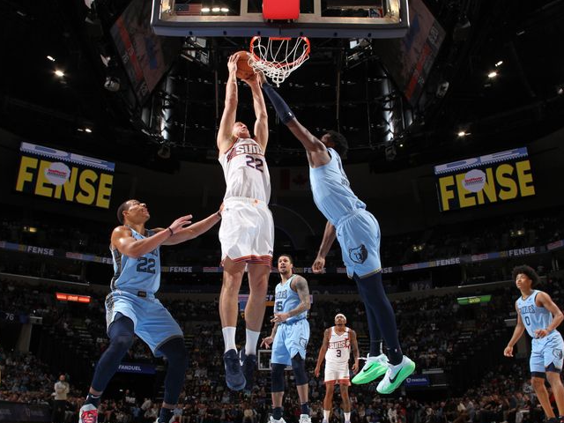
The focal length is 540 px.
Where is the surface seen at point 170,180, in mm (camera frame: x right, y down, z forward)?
(-7245, -2027, 35060)

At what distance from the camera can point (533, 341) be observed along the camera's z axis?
310 inches

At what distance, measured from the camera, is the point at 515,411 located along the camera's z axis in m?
17.5

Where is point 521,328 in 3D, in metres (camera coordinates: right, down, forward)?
(3.84, 1.88, 8.62)

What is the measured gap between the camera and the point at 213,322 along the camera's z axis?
32.7 m

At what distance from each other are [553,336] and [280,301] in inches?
159

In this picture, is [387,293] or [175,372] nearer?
[175,372]

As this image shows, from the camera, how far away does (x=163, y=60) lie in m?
19.1

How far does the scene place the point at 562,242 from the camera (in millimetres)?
28414

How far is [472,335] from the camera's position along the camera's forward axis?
28866 millimetres

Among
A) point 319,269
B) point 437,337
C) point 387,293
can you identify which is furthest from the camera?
point 387,293

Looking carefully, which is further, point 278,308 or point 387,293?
point 387,293

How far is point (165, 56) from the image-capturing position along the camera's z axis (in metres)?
19.0

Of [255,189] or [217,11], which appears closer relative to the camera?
[255,189]

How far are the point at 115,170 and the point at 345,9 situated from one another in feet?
95.0

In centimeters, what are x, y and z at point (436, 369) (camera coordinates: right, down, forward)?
(736, 753, 2550)

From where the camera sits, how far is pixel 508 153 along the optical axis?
28419 mm

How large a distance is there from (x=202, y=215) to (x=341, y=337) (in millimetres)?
27089

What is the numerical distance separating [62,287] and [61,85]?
1398 centimetres

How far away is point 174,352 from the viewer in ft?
17.7

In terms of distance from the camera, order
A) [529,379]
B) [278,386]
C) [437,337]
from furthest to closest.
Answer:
[437,337]
[529,379]
[278,386]

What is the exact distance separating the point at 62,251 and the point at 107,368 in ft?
93.7

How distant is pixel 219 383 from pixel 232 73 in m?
22.2
